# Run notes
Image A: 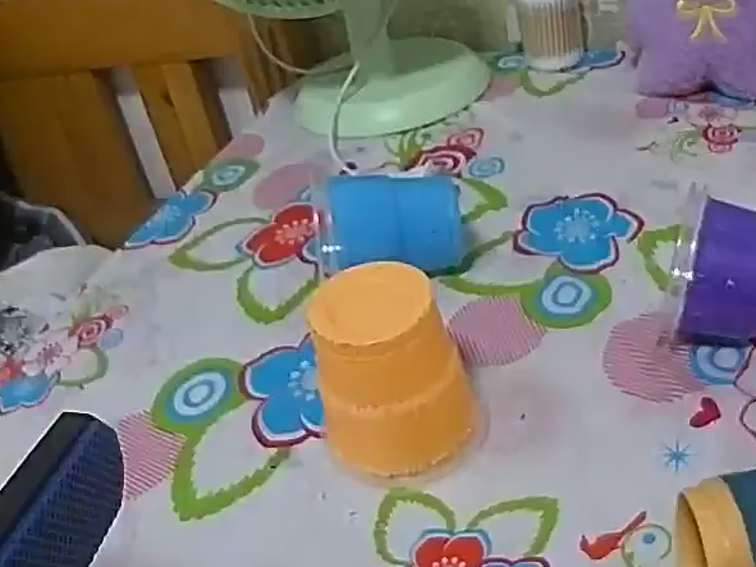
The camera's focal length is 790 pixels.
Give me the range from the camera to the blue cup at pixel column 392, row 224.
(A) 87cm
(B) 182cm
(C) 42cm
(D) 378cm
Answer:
(C)
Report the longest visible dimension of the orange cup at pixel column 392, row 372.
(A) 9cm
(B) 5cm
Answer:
(A)
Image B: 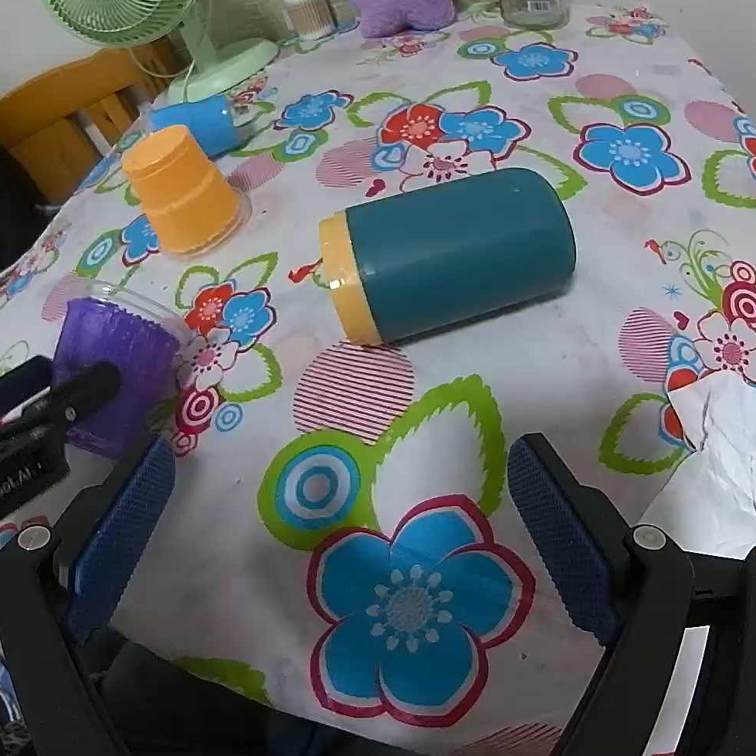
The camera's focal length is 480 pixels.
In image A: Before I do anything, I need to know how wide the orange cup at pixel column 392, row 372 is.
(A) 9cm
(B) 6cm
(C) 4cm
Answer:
(B)
